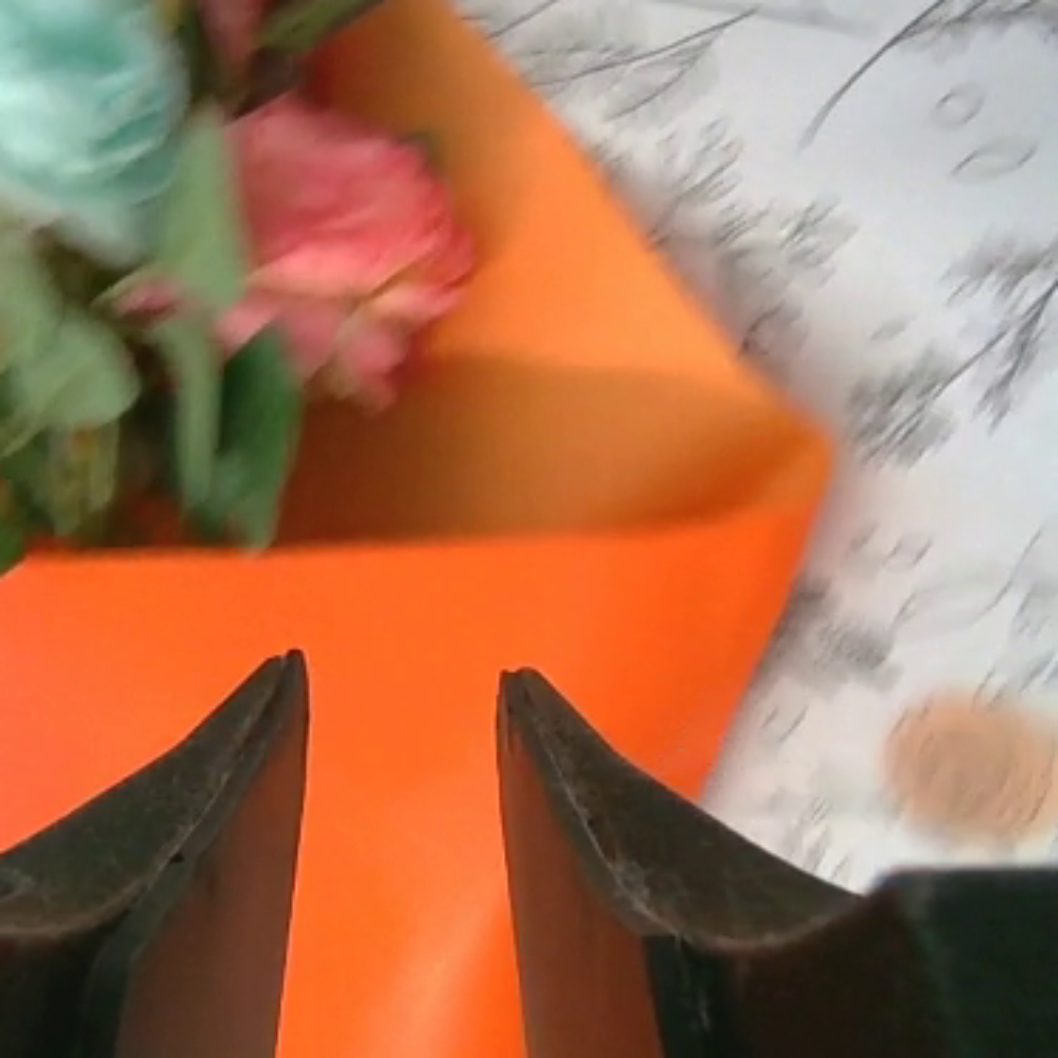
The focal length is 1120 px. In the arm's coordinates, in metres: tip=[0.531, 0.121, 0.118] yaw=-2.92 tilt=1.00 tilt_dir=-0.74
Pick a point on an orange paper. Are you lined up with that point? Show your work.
Orange paper: at (580, 503)
Where the gripper would land, going straight down: (656, 621)
Error right in the picture ~ -0.033 m
Error up in the picture ~ 0.018 m
Picture right, in the arm's axes = (cos(yaw), sin(yaw)) = (cos(-2.92), sin(-2.92)) = (-0.976, -0.220)
Picture up, in the arm's axes = (-sin(yaw), cos(yaw)) = (0.220, -0.976)
Move = error right * picture right + error up * picture up = -0.033 * (-0.976, -0.220) + 0.018 * (0.220, -0.976) = (0.036, -0.010) m
New position = tip + move = (0.531, 0.121) + (0.036, -0.010) = (0.567, 0.111) m
Length of the move = sqrt(0.036**2 + (-0.010)**2) = 0.037 m
Lined up (within 0.02 m)? 0.037 >= 0.02, so no
